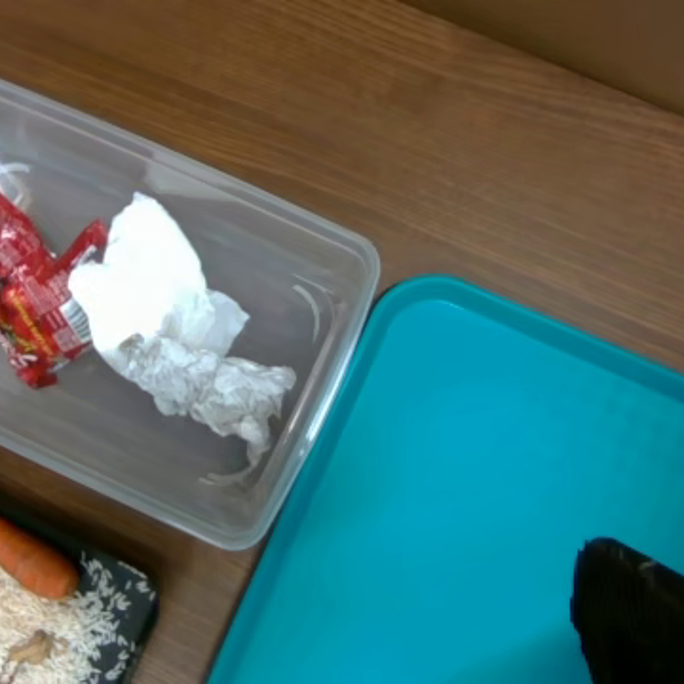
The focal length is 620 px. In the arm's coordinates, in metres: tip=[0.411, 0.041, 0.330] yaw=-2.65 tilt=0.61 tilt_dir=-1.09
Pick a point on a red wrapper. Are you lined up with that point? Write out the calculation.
Red wrapper: pixel (38, 316)
Spot straight below the gripper: (276, 473)
Error right in the picture ≈ -0.158 m
Error up in the picture ≈ 0.099 m
Picture right, in the arm's axes = (cos(yaw), sin(yaw)) = (cos(-2.65), sin(-2.65)) = (-0.882, -0.472)
Picture up, in the arm's axes = (-sin(yaw), cos(yaw)) = (0.472, -0.882)
Move = error right × picture right + error up × picture up = -0.158 × (-0.882, -0.472) + 0.099 × (0.472, -0.882) = (0.186, -0.013) m
New position = tip + move = (0.411, 0.041) + (0.186, -0.013) = (0.597, 0.028) m
Distance to move = √(0.186² + (-0.013)²) = 0.186 m
Lined up (within 0.02 m)? 0.186 ≥ 0.02, so no
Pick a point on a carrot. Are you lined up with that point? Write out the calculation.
Carrot: pixel (35, 563)
Spot straight below the gripper: (276, 473)
Error right in the picture ≈ -0.155 m
Error up in the picture ≈ -0.061 m
Picture right, in the arm's axes = (cos(yaw), sin(yaw)) = (cos(-2.65), sin(-2.65)) = (-0.882, -0.472)
Picture up, in the arm's axes = (-sin(yaw), cos(yaw)) = (0.472, -0.882)
Move = error right × picture right + error up × picture up = -0.155 × (-0.882, -0.472) + (-0.061) × (0.472, -0.882) = (0.108, 0.127) m
New position = tip + move = (0.411, 0.041) + (0.108, 0.127) = (0.519, 0.168) m
Distance to move = √(0.108² + 0.127²) = 0.167 m
Lined up (within 0.02 m)? 0.167 ≥ 0.02, so no
